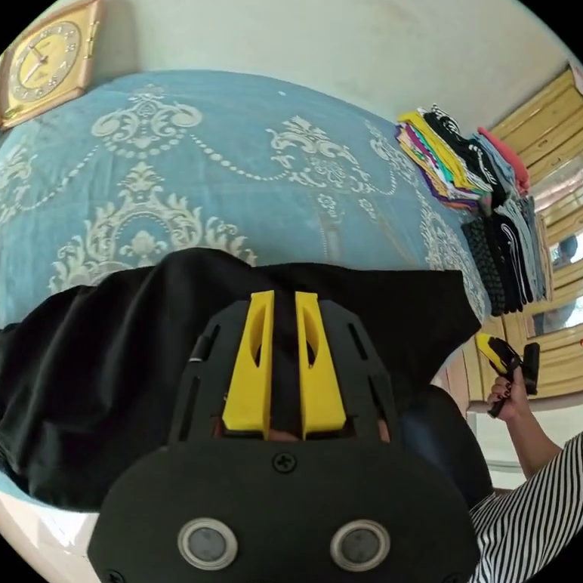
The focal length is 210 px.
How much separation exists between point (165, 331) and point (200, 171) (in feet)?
0.847

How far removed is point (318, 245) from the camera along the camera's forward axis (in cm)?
34.4

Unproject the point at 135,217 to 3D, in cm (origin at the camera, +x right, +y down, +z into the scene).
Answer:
(-21.7, -10.7, 23.9)

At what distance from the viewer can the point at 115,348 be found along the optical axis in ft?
0.556

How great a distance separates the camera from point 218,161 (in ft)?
1.048

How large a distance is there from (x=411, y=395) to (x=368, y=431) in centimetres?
30.3

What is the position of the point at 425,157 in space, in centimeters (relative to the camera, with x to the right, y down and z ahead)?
(51.1, -51.6, 62.4)

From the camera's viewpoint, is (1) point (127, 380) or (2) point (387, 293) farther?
(2) point (387, 293)

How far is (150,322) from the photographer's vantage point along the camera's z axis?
7.73 inches

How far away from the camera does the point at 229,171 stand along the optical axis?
1.056 feet

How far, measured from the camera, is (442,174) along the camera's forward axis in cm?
58.4

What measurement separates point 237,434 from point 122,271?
23.9cm

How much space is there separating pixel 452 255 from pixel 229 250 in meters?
0.655

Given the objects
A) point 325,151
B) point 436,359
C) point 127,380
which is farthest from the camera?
point 325,151

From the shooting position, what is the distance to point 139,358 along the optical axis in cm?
18.3

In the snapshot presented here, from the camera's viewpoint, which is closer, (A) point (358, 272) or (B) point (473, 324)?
(A) point (358, 272)

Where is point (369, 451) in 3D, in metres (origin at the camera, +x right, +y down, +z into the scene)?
(0.022, 0.044, 0.046)

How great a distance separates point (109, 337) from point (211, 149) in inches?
13.66

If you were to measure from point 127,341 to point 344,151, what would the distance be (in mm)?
608

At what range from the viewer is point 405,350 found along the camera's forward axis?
313 millimetres

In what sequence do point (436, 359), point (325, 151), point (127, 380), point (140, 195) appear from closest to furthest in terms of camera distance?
point (127, 380), point (140, 195), point (436, 359), point (325, 151)

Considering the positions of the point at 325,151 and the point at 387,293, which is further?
the point at 325,151

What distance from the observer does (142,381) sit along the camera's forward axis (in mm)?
180
